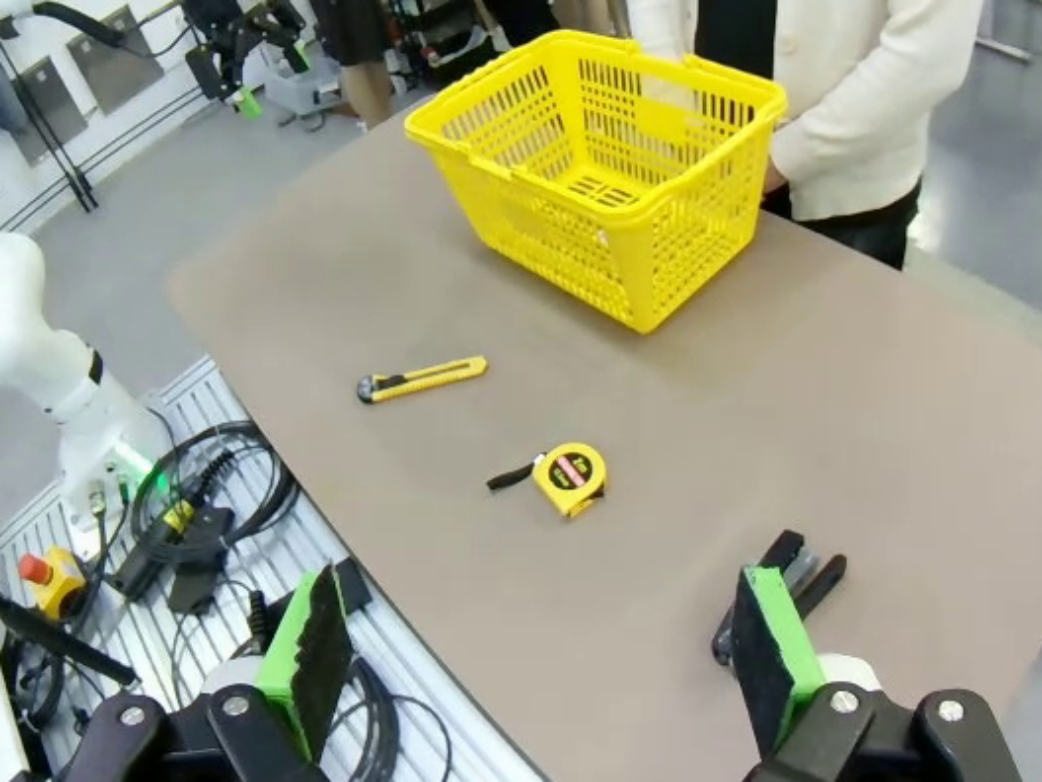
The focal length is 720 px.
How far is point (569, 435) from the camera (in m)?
0.66
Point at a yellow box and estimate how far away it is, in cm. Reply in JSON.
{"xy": [606, 164], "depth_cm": 90.7}
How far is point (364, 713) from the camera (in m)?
0.66
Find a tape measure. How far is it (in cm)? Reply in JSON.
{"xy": [567, 472], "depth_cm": 61.7}
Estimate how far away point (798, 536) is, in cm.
51.4
